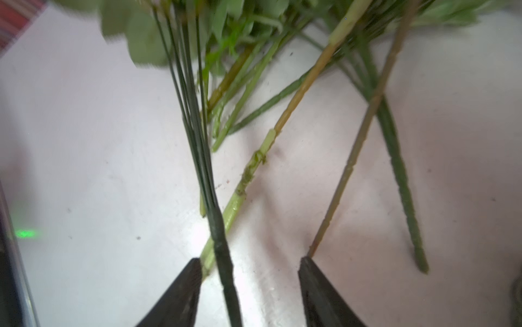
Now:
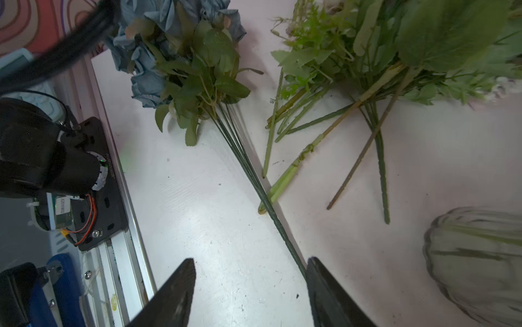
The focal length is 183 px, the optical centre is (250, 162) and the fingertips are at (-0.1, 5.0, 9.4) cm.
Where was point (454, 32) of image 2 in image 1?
out of view
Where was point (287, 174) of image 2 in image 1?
[230, 210]
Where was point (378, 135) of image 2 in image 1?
[382, 108]
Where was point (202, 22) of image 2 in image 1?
out of view
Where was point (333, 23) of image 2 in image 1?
out of view
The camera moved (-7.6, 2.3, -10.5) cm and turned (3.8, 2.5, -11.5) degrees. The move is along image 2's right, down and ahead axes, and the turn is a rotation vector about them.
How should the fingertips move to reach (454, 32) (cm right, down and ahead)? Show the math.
Same point in image 1: out of view, so can't triangulate
Estimated depth ~ 16.8 cm
Right of the camera ~ 18.8 cm
Down from the camera ~ -11.2 cm
Offset = (right, down, depth) - fingertips = (18.8, -11.2, 16.8) - (-0.1, 5.0, 9.4) = (18.9, -16.2, 7.4) cm
Would the fingertips close on that exact spot? no
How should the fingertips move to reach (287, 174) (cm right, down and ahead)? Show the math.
Same point in image 1: (230, 210)
Lens distortion: small
Without the rotation = (230, 210) rotated by (-3.8, -2.5, 11.5) degrees = (211, 218)
Shift in x = 211 - 287 = -76 px
Pixels from centre = 211 - 250 = -39 px
Depth = (focal length * move right - pixels from centre * move ahead) / shift = (183 * (-7.6) - (-39) * (-10.5)) / (-76) = (-1390.8 - 409.5) / (-76) = -1800.3 / (-76) = 23.7 cm
Right of the camera ~ 4.8 cm
Down from the camera ~ 1.4 cm
Offset = (right, down, depth) - fingertips = (4.8, 1.4, 23.7) - (-0.1, 5.0, 9.4) = (4.9, -3.6, 14.3) cm
Would the fingertips close on that exact spot? no
